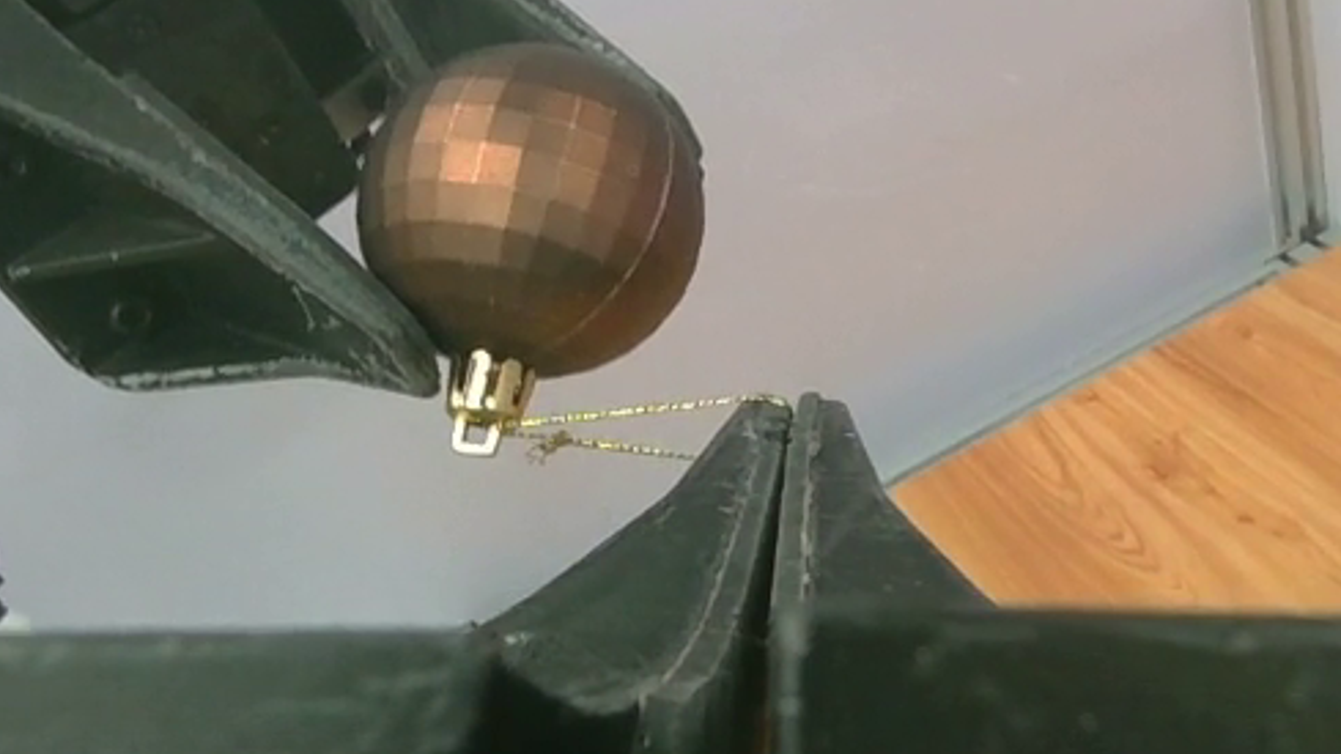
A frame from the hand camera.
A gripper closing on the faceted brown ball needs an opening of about two inches.
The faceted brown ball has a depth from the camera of six inches.
